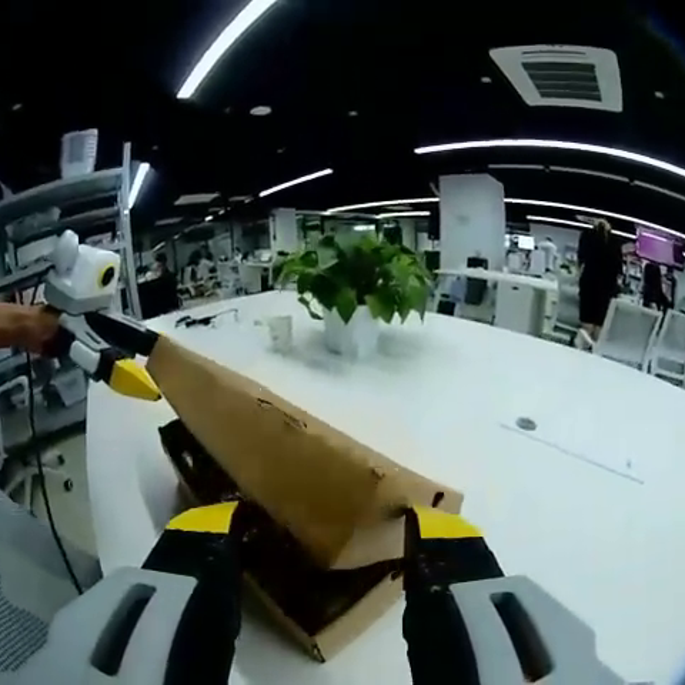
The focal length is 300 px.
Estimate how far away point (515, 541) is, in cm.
22.8
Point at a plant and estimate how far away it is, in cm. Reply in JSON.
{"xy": [378, 274], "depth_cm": 63.8}
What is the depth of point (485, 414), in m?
0.459
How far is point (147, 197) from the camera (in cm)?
434.7
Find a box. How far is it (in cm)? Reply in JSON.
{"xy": [333, 491], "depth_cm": 9.6}
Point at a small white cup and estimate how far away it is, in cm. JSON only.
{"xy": [280, 324], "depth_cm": 79.2}
